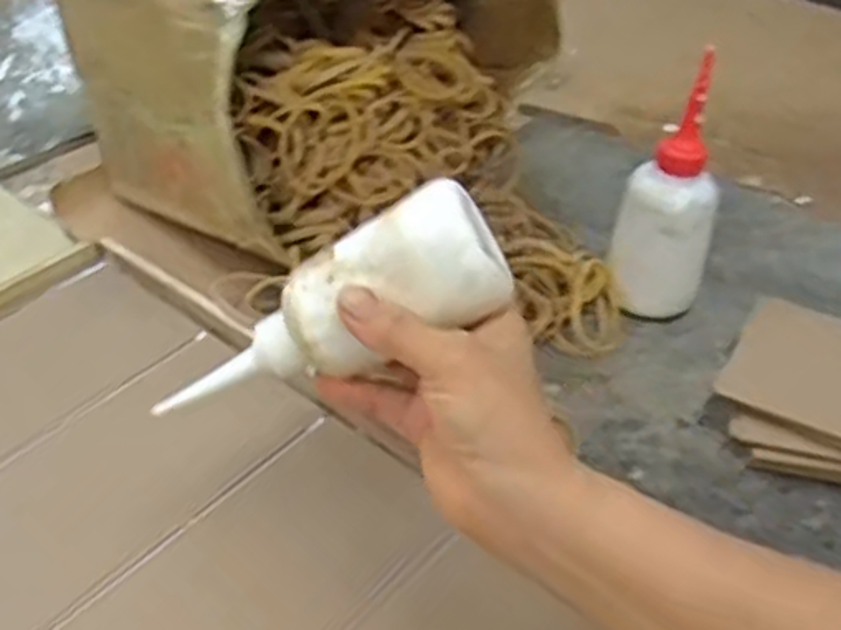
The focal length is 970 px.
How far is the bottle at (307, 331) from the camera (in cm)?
44.1
